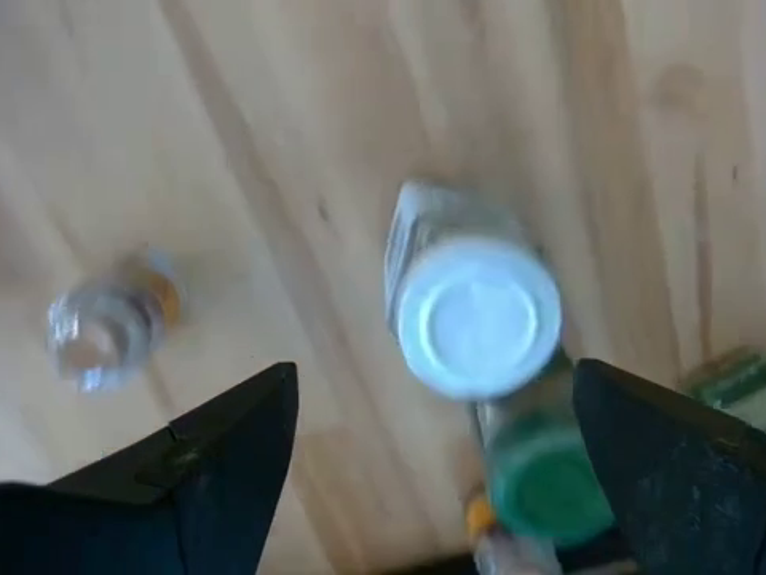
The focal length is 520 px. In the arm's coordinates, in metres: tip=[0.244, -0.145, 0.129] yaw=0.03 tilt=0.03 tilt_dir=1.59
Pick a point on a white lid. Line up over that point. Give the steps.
White lid: pixel (479, 313)
Going straight down, the gripper lands at: (421, 316)
Offset right in the picture ≈ 0.016 m
Offset up in the picture ≈ 0.002 m
Picture right, in the arm's axes = (cos(yaw), sin(yaw)) = (cos(0.03), sin(0.03)) = (1.000, 0.030)
Picture up, in the arm's axes = (-sin(yaw), cos(yaw)) = (-0.030, 1.000)
Move = offset right · picture right + offset up · picture up = 0.016 · (1.000, 0.030) + 0.002 · (-0.030, 1.000) = (0.016, 0.002) m
Target = tip + move = (0.244, -0.145) + (0.016, 0.002) = (0.260, -0.143) m
Distance to move = √(0.016² + 0.002²) = 0.016 m
Already lined up (within 0.02 m)? 0.016 < 0.02, so yes
